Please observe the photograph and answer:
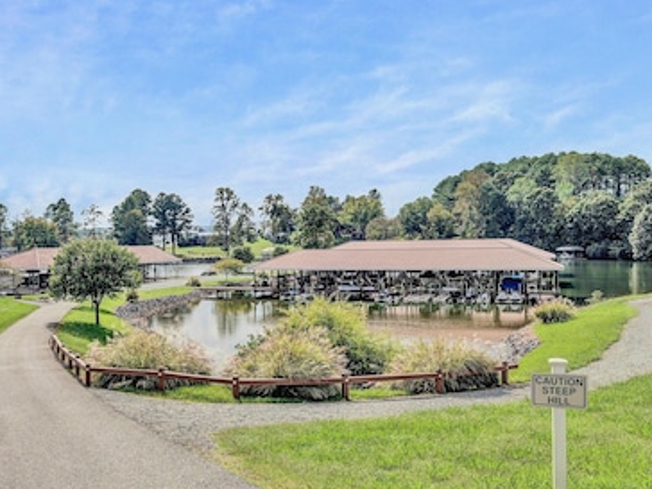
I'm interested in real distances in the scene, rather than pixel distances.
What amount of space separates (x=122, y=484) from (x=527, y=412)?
7.47 metres

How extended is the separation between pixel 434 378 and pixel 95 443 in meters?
8.88

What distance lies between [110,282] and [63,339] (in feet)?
22.6

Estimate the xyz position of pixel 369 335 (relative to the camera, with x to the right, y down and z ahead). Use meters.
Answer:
(1.43, 3.21, 21.86)

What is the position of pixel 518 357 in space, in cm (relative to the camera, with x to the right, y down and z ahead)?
(736, 446, 2550)

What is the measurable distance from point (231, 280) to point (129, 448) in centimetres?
6065

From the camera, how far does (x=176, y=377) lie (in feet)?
50.3

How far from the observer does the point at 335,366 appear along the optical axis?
16553 mm

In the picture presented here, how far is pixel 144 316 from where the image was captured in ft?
141

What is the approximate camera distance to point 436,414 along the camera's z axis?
39.7 ft

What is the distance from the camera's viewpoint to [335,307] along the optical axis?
2179cm

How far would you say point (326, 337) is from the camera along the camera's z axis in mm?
19828

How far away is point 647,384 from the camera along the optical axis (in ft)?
49.2

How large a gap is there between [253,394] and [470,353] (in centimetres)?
597

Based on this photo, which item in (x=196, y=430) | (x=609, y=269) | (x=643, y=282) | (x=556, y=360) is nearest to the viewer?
(x=556, y=360)

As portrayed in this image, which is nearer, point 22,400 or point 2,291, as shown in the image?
point 22,400

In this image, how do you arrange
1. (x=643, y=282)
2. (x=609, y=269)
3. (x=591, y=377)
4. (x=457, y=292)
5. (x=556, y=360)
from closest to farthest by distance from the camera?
(x=556, y=360), (x=591, y=377), (x=457, y=292), (x=643, y=282), (x=609, y=269)

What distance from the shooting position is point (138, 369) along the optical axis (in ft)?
52.1

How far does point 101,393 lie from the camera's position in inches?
583

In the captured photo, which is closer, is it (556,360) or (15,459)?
(556,360)

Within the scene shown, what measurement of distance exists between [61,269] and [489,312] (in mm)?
27035

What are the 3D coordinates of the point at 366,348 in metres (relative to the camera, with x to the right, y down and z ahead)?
(1.23, 3.42, 20.44)
